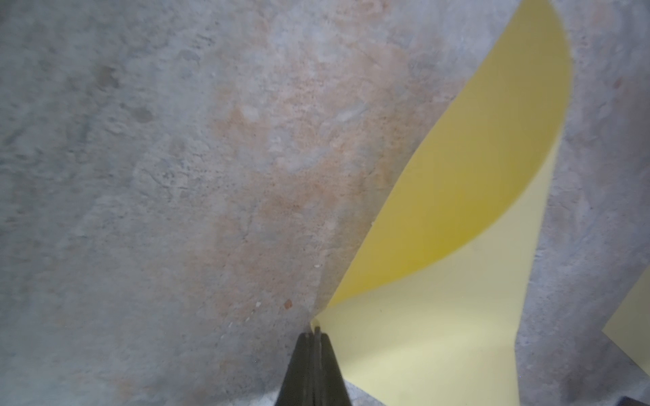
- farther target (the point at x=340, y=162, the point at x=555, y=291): point at x=555, y=291
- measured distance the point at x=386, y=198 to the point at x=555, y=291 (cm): 10
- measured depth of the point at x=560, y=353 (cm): 12
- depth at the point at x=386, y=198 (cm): 9
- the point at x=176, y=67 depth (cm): 7
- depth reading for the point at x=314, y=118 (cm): 8
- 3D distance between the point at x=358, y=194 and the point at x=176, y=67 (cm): 7
